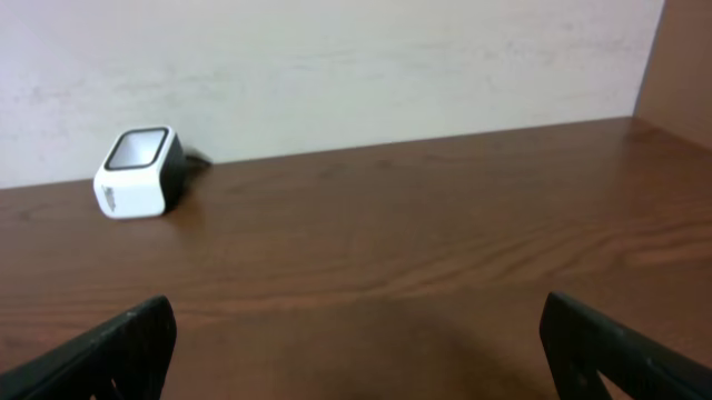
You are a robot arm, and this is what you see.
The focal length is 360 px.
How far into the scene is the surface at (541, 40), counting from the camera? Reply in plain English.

Estimated at 531 mm.

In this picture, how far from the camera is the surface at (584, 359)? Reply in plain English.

77 mm.

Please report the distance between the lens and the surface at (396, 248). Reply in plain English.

Looks like 371 mm.

